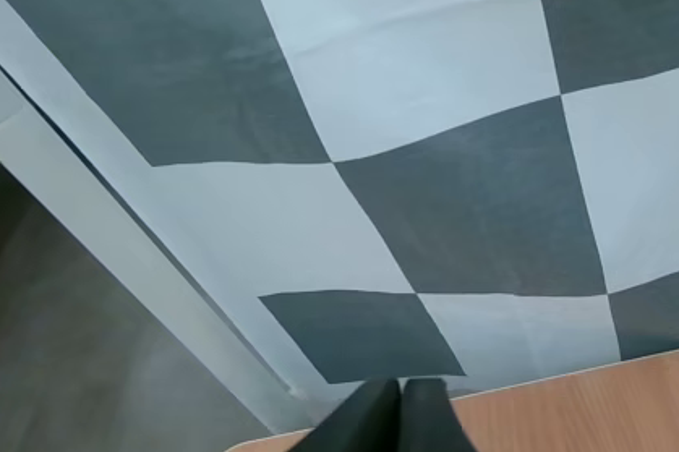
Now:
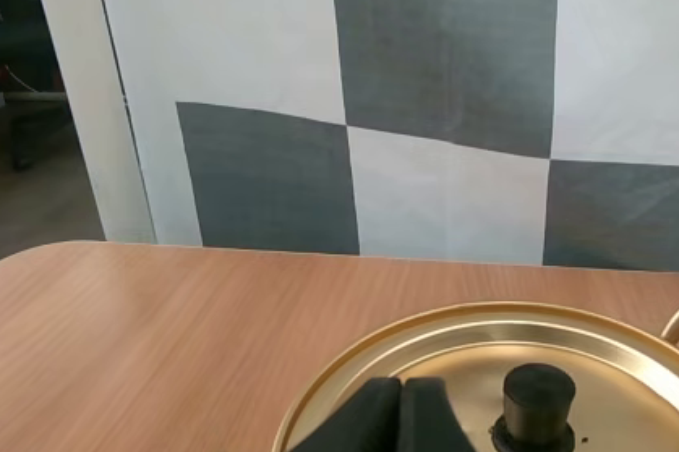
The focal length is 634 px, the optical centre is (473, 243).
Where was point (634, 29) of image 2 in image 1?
[655, 167]
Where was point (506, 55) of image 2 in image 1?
[542, 219]
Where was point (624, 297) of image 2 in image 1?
out of view
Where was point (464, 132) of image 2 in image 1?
[522, 281]
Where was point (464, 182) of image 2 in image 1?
[533, 313]
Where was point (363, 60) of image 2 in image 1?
[413, 250]
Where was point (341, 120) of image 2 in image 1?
[409, 290]
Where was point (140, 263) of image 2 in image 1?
hidden
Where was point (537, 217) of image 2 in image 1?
[606, 325]
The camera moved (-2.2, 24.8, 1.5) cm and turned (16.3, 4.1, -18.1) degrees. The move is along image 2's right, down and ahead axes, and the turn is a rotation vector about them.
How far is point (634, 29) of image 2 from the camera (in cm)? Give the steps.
Same point in image 1: (655, 167)
Lens distortion: small
Corrected for the turn = (655, 167) rotated by (-16.3, -4.1, 18.1) degrees = (596, 399)
Shift in y = 399 - 29 = 370 px
Pixels from centre = 399 - 243 = 156 px
Depth = (focal length * move down - pixels from centre * move ahead) / shift = (634 * 24.8 - 156 * 1.5) / 370 = (15723.2 - 234) / 370 = 15489.2 / 370 = 41.9 cm
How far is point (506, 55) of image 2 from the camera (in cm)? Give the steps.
Same point in image 1: (542, 219)
Lens distortion: small
Corrected for the turn = (542, 219) rotated by (-16.3, -4.1, 18.1) degrees = (474, 416)
Shift in y = 416 - 55 = 361 px
Pixels from centre = 416 - 243 = 173 px
Depth = (focal length * move down - pixels from centre * move ahead) / shift = (634 * 24.8 - 173 * 1.5) / 361 = (15723.2 - 259.5) / 361 = 15463.7 / 361 = 42.8 cm
